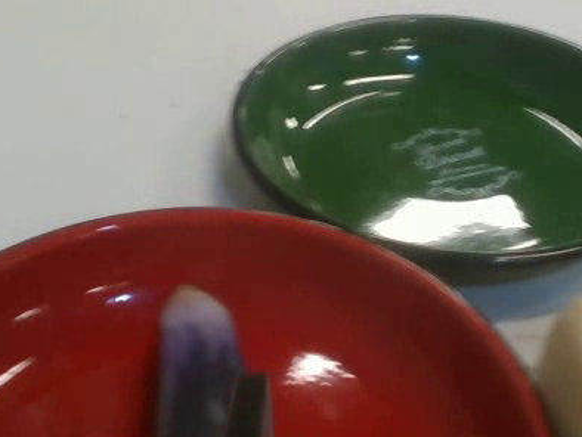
The camera is separated from the eggplant seen at (191, 353) by 321 mm.
Of the red plate seen at (5, 369) and the green plate seen at (313, 76), the camera is closer to the red plate.
Measured from the camera, the farther of the surface at (271, 204) and the surface at (123, 334) is the surface at (271, 204).
The segment joining the red plate seen at (5, 369) and the eggplant seen at (191, 353) has a length of 76 mm.
Measured in 3D, the distance from the surface at (536, 145) to the green plate seen at (313, 76) is 128 mm.
